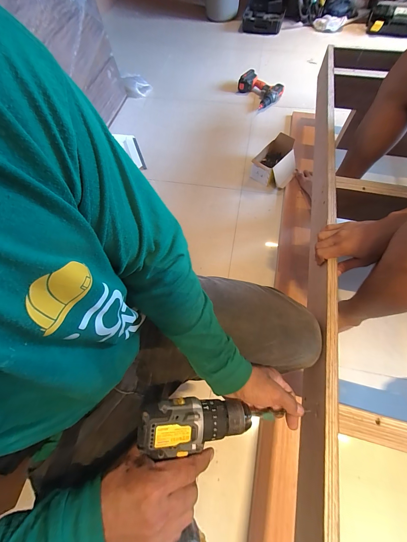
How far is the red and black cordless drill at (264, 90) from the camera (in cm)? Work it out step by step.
Edges: (238, 79), (278, 100)
Real size: about 24.2 cm
Apparent size = sqrt((278 - 238)^2 + (100 - 79)^2) = 45 px
Focal length: about 230 px
Depth = focal length * real size / apparent size = 230 * 24.2 / 45 = 123.7 cm
